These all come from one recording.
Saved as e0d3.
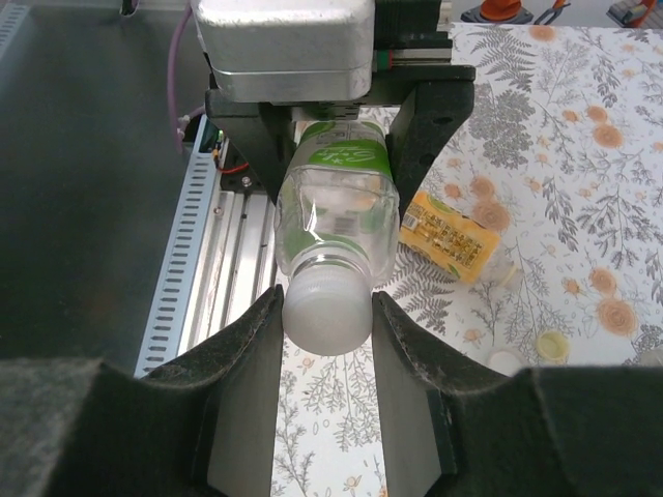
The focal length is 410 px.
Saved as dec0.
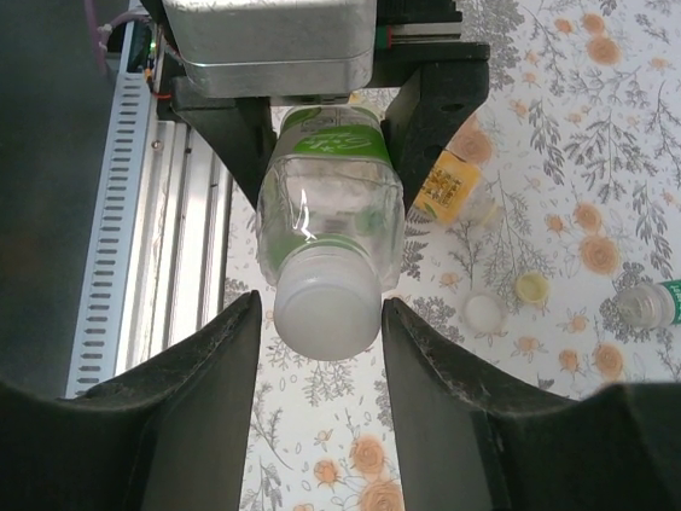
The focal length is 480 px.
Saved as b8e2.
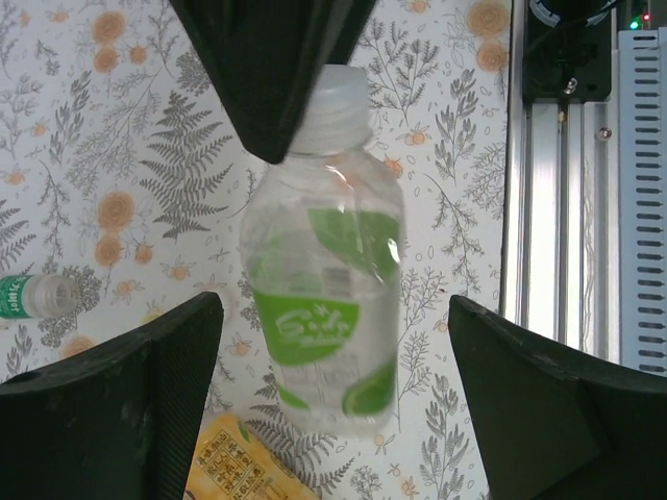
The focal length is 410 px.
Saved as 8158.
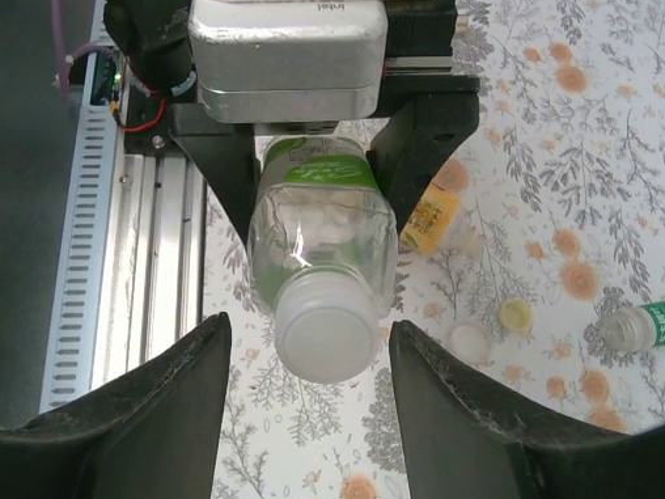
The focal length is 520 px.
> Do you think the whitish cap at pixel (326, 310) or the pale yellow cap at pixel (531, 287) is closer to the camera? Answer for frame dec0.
The whitish cap, it seems.
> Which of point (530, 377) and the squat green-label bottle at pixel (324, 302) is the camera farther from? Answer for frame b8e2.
The farther one is the squat green-label bottle at pixel (324, 302).
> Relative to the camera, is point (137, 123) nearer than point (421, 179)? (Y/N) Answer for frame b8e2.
N
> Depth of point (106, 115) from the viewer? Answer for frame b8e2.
Its depth is about 432 millimeters.
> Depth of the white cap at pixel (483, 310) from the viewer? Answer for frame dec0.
Approximately 467 millimeters.
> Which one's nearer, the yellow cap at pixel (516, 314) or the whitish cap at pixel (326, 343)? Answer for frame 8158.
The whitish cap sits closer.
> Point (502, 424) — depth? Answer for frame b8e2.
105 millimeters, roughly.
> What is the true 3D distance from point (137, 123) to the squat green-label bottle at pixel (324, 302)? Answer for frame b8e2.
About 381 millimeters.
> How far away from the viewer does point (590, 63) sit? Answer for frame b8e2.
About 354 millimeters.
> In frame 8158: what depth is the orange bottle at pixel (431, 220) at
Maybe 472 millimeters.
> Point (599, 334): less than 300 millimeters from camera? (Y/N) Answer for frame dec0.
N
